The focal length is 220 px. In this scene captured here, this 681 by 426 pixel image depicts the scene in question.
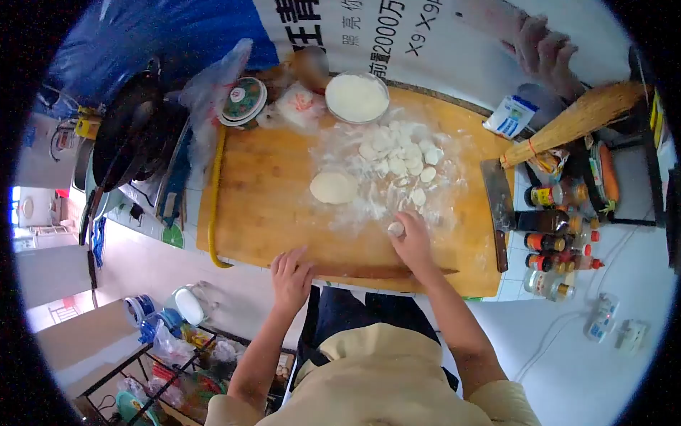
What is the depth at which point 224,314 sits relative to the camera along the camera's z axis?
120.8 centimetres

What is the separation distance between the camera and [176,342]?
0.860 metres

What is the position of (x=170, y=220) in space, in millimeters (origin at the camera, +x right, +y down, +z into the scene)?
(-490, 18, 494)

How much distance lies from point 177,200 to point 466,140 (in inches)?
32.34

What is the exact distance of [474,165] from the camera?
509 mm

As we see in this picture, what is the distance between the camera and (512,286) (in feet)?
1.706

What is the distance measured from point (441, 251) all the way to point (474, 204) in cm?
15.2

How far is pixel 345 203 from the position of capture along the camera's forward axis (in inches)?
19.57

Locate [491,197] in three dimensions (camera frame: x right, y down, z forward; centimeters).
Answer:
(41.0, -4.4, 49.5)

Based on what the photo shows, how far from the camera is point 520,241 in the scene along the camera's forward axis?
525 millimetres

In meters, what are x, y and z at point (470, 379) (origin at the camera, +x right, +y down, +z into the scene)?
(0.213, 0.275, 0.239)

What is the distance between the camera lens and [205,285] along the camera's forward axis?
119.6 centimetres

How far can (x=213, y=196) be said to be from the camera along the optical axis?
0.518m

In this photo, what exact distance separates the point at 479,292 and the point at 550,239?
11.30 inches

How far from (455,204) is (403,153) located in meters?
0.189

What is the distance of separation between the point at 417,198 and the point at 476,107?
13.09 inches

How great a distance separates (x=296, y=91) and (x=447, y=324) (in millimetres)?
586

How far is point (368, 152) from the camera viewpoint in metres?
0.498
